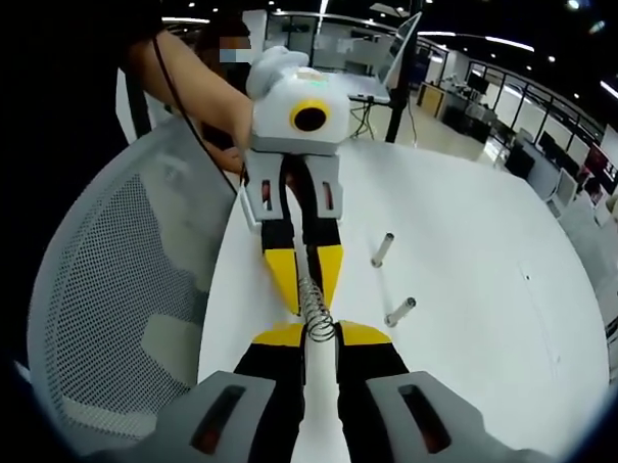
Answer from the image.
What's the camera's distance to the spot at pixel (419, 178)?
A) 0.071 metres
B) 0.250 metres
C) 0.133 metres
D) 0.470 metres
D)
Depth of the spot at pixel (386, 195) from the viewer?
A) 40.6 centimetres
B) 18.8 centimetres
A)
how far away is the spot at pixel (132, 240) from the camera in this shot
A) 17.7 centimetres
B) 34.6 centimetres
A)
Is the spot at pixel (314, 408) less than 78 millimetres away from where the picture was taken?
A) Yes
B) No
B)
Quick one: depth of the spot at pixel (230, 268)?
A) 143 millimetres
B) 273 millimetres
B)
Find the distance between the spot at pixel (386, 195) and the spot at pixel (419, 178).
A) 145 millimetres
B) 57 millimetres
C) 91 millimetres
A)
